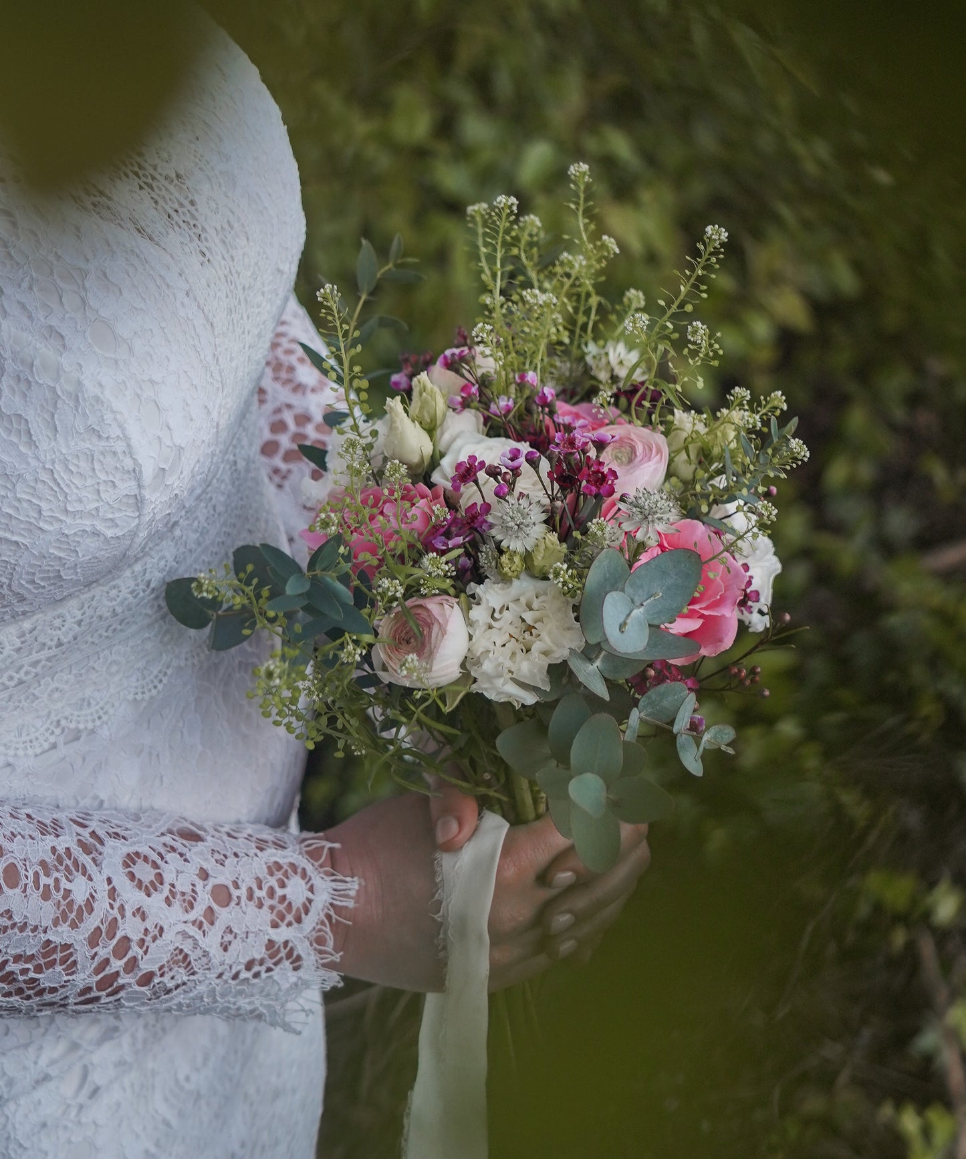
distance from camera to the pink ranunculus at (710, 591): 0.69 metres
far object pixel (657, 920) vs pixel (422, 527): pixel (422, 527)
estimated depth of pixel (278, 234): 0.70 metres
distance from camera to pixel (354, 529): 0.69 metres
